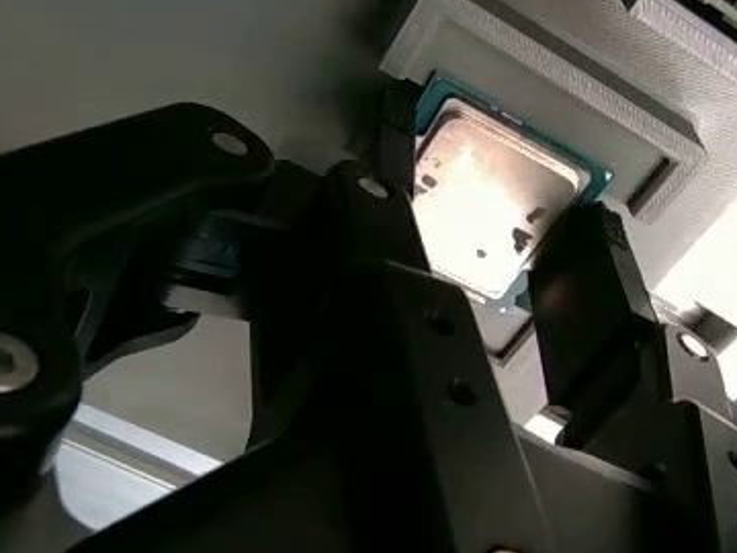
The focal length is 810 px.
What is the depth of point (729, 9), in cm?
11.8
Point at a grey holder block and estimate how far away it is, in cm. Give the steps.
Position in the image: (459, 33)
Opposite edges: (406, 16), (687, 180)
Apparent size = √((687 - 406)² + (180 - 16)²) = 325 px
Actual size ≈ 5.8 cm
Distance = focal length · actual size / apparent size = 810 · 5.8 / 325 = 14.5 cm
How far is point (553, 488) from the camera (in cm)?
8.5
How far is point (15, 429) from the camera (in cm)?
6.2
